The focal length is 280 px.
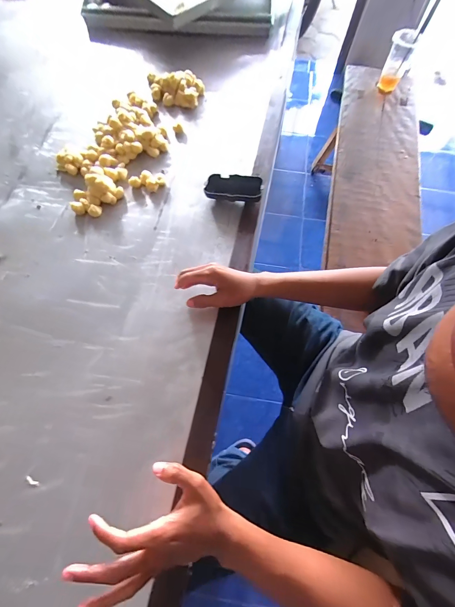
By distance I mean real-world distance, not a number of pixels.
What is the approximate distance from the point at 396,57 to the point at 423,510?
1308mm

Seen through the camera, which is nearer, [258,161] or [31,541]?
[31,541]

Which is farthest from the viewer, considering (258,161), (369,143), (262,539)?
(369,143)

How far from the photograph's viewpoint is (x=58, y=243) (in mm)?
514

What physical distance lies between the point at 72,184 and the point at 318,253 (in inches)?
42.94

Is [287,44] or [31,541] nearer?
[31,541]

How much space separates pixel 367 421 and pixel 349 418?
5.3 cm

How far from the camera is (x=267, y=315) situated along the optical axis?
2.046 ft

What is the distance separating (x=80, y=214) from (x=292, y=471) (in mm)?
600

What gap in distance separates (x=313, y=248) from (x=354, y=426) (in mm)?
1148

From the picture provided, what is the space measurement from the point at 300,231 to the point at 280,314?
896 mm

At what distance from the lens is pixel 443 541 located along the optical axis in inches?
7.29

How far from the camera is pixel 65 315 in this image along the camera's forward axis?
464 mm

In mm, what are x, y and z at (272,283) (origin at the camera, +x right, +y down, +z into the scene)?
(69, -30, 436)

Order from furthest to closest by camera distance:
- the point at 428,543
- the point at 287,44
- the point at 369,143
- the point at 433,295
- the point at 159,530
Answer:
the point at 369,143, the point at 287,44, the point at 159,530, the point at 433,295, the point at 428,543

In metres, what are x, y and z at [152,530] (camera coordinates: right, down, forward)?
(-0.078, 0.236, 0.293)

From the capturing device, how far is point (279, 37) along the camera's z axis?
0.747 metres

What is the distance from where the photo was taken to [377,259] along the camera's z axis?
0.800 meters

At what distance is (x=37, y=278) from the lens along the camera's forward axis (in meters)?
0.482

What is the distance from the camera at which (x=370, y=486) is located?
0.944 ft

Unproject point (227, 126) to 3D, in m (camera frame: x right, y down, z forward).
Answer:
(-0.001, -0.520, 0.829)

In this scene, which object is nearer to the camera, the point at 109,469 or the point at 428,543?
the point at 428,543

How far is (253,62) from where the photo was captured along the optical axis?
694mm
